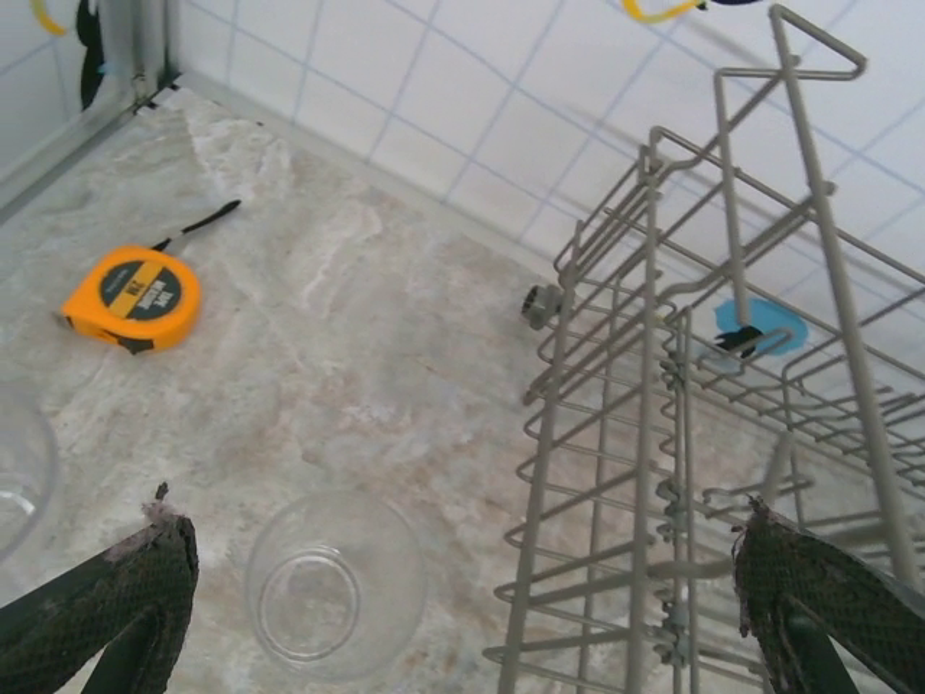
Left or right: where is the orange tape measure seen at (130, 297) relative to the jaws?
Left.
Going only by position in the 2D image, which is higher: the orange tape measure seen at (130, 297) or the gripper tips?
The orange tape measure seen at (130, 297).
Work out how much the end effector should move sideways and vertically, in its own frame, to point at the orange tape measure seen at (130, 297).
0.185m left, then 0.044m down.
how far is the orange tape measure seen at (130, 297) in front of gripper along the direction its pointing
About 0.218m.
